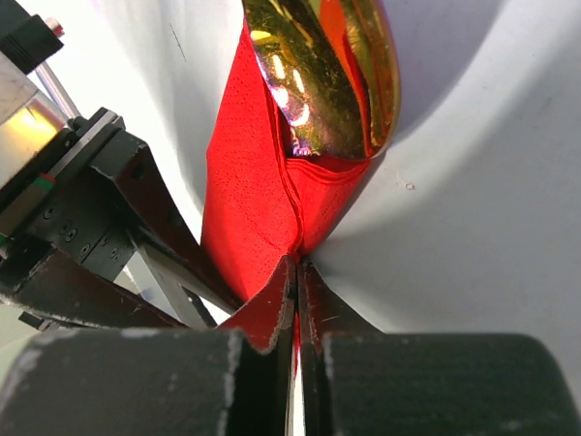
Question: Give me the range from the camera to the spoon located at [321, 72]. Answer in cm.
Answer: Approximately 8.6 centimeters.

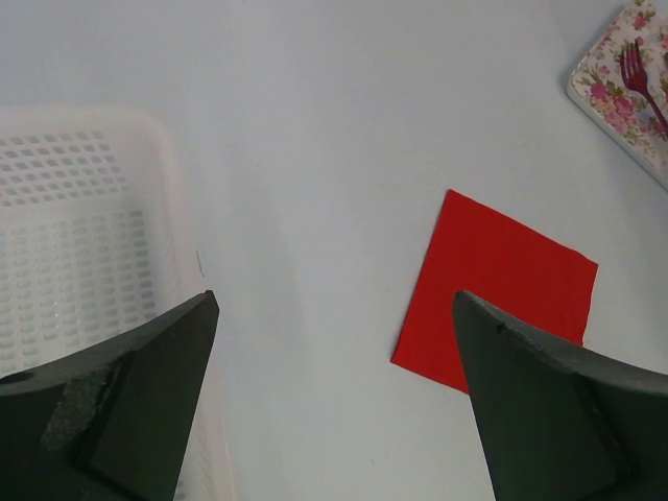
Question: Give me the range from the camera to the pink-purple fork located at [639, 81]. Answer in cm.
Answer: Approximately 54.5 centimeters.

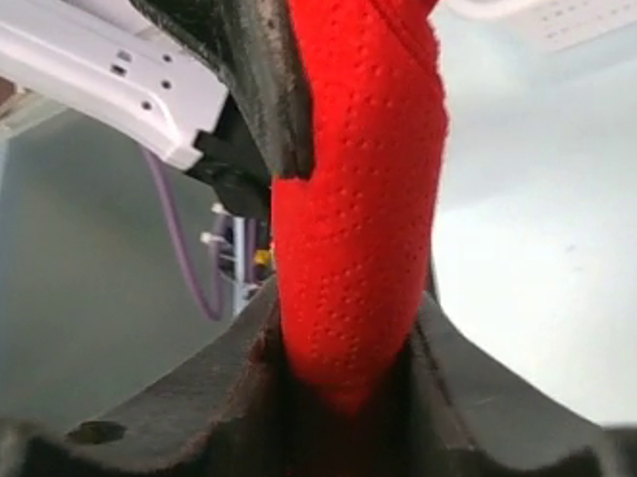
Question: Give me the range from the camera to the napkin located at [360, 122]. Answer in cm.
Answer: Approximately 8.5 centimeters.

